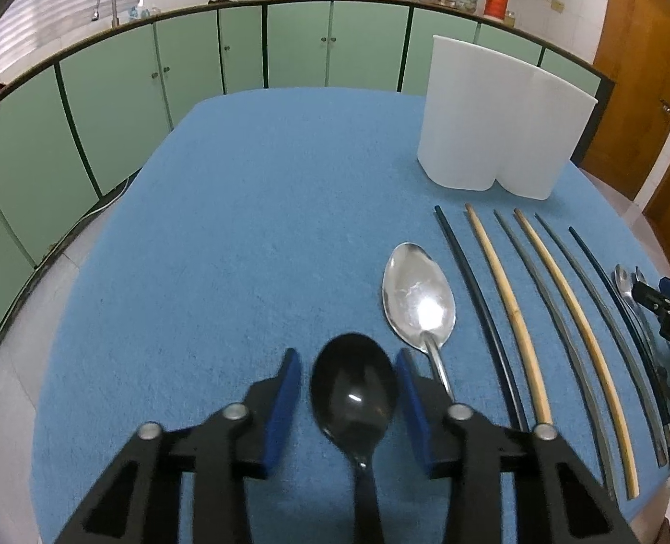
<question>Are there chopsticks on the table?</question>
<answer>Yes, several chopsticks are lying on the table.</answer>
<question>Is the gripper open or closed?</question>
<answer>The gripper is open, with a gap between its two fingers.</answer>
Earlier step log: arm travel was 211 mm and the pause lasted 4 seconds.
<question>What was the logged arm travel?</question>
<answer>211 mm</answer>
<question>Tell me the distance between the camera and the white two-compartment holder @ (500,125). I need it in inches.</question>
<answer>~7.0 inches</answer>
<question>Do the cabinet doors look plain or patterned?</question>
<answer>The cabinet doors look plain, with no pattern on them.</answer>
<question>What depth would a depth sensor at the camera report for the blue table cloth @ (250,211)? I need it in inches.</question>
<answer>~7.6 inches</answer>
